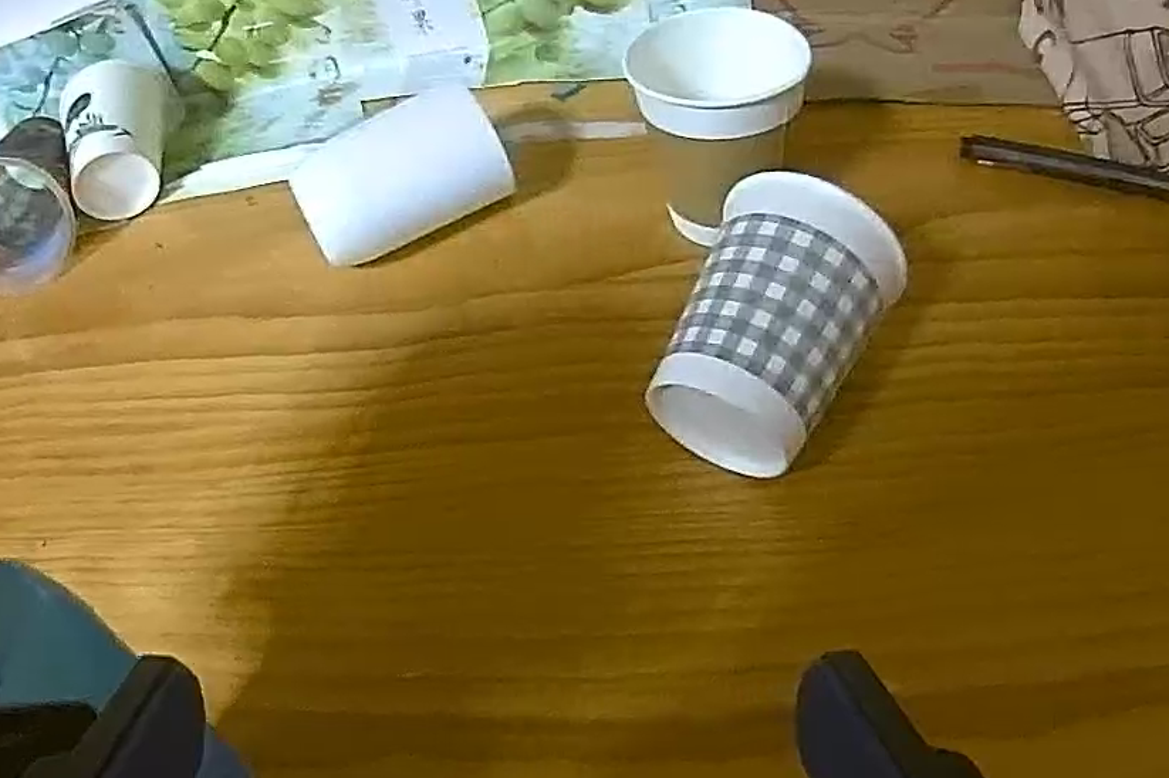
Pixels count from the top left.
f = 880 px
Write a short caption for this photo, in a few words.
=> Disposable cups scattered on a table
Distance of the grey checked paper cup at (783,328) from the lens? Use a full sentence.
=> The range from the camera to the grey checked paper cup at (783,328) is 256mm.
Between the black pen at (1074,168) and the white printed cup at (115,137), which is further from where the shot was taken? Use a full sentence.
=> Checking the white printed cup at (115,137) against the black pen at (1074,168), the farther from the camera turns out to be the white printed cup.
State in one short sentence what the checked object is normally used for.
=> It is used for holding drinks.
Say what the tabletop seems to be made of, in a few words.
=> Wood
